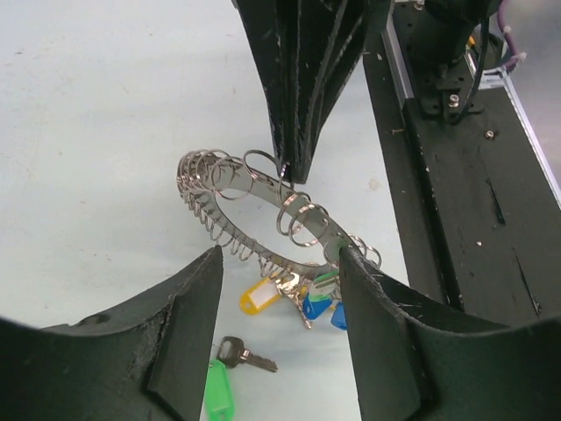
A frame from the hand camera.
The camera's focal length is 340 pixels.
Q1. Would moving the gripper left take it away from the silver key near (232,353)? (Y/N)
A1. N

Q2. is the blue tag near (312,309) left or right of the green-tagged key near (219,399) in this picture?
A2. right

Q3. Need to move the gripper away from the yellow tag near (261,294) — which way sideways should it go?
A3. right

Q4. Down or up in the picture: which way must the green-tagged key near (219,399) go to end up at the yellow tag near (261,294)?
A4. up

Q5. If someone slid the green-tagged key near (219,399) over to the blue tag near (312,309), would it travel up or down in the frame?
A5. up

